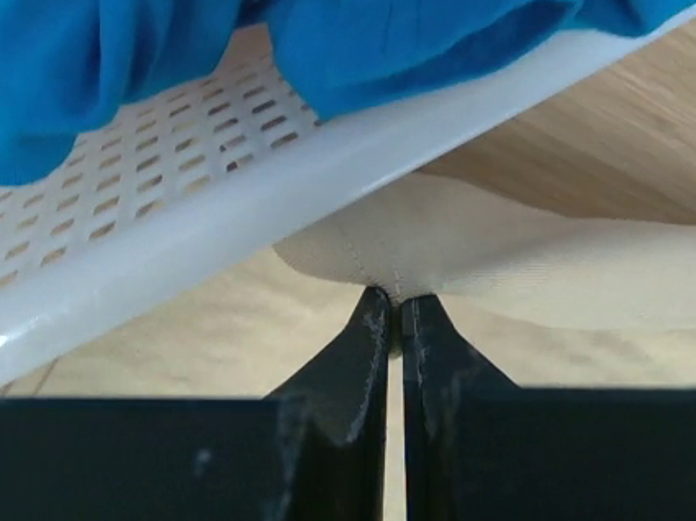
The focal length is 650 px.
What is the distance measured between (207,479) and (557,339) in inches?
9.93

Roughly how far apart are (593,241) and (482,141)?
6.0cm

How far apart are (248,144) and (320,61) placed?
0.083ft

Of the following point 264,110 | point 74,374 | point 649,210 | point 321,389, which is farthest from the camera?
point 649,210

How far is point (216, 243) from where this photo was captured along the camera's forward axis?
126 millimetres

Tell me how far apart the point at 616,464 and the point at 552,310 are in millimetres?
229

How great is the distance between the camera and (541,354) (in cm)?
26.7

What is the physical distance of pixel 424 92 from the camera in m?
0.123

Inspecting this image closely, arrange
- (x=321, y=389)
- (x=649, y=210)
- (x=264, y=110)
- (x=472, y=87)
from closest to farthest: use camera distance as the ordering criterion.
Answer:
(x=321, y=389)
(x=472, y=87)
(x=264, y=110)
(x=649, y=210)

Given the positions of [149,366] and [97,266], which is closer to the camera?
[97,266]

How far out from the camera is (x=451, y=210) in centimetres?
23.0

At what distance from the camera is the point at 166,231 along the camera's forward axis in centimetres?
12.5

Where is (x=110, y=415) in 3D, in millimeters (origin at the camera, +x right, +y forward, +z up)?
(-12, 36, -8)

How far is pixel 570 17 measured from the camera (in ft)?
0.323

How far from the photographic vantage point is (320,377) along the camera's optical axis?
0.093 m

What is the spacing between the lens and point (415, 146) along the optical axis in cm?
12.7

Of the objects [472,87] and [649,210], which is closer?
[472,87]

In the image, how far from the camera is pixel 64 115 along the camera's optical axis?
134 mm

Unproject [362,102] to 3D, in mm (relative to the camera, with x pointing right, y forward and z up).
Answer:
(3, 124, 31)

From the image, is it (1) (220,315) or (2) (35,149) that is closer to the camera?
(2) (35,149)

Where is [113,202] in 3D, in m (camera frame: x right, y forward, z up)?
(-0.050, 0.142, 0.013)

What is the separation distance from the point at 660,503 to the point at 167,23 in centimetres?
14.1

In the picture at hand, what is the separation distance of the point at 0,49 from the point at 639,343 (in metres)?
0.254
